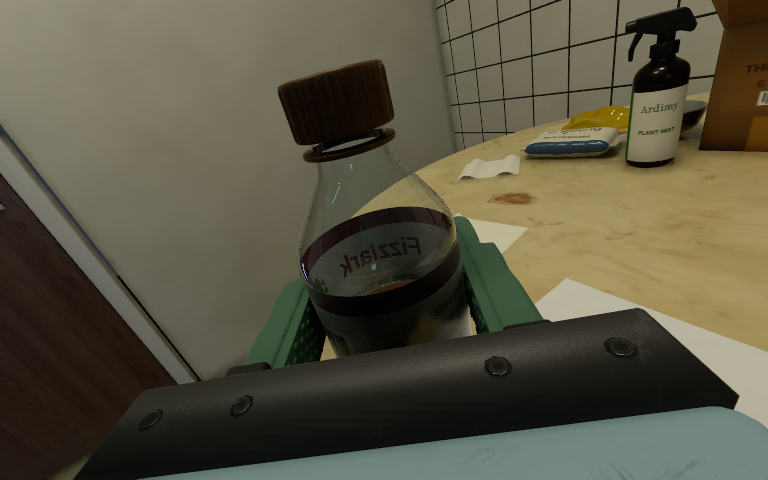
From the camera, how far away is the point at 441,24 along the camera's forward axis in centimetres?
145.5

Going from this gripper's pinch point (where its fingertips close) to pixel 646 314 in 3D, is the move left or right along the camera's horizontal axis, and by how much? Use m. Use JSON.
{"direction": "right", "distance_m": 0.046}

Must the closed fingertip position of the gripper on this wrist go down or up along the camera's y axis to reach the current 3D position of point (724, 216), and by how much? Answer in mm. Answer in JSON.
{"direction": "up", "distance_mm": 31}

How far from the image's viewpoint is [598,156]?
587 mm

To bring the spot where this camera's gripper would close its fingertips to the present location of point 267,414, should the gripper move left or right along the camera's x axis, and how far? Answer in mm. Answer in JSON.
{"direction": "left", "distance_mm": 25}

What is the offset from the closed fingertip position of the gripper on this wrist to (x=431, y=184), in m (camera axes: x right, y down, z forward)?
(0.103, -0.129, 0.537)

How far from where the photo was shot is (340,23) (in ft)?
4.119

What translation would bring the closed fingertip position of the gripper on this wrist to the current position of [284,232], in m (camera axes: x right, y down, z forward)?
(-0.451, -0.038, 1.234)

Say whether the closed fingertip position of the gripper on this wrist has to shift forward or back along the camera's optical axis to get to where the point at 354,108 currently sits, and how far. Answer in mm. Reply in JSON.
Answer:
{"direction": "back", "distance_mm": 74}

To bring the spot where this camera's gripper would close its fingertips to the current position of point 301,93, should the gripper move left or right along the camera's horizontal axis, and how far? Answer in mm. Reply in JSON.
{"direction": "left", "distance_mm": 24}

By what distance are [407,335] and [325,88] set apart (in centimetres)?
7.2

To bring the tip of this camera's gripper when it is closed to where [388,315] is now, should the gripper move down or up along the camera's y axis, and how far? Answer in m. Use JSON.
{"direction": "down", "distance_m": 0.017}

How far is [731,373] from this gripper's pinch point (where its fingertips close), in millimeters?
251

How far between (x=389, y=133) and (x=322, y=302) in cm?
5.5

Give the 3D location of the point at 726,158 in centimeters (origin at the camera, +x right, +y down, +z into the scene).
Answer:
(51.0, -12.1, 45.8)

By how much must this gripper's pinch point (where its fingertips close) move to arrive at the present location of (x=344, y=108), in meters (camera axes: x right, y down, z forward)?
(-0.013, -0.038, -0.075)

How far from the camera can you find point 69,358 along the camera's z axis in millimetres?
1090

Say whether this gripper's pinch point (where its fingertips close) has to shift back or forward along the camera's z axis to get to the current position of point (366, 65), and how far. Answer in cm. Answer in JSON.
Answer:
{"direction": "back", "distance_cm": 7.5}

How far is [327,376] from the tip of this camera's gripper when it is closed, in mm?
94

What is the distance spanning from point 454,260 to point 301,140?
5.8cm
